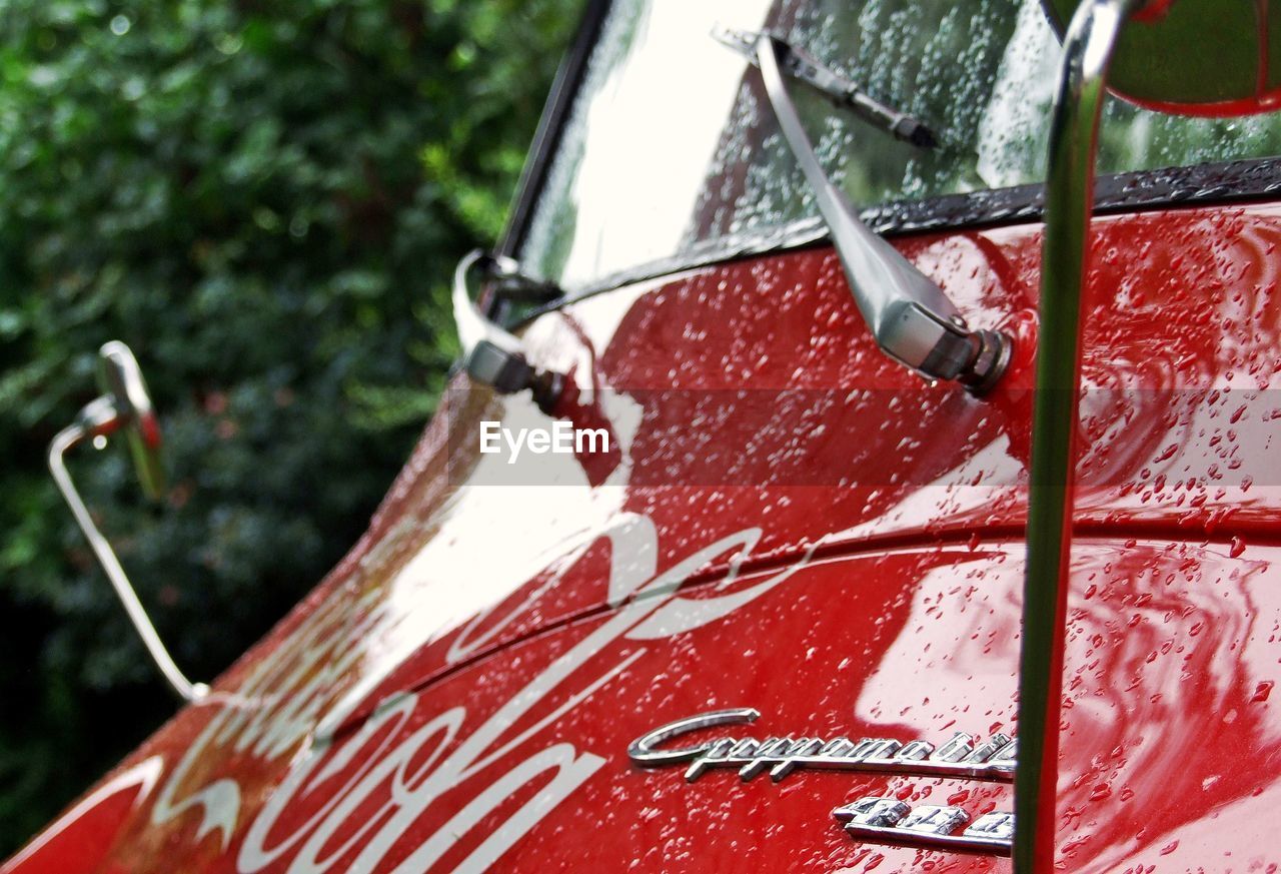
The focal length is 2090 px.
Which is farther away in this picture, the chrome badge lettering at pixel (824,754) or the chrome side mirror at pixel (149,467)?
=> My answer is the chrome side mirror.
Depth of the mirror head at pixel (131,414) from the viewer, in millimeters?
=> Approximately 1805 mm.
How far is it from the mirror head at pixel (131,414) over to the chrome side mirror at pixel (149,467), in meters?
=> That's roughly 0.048 m.
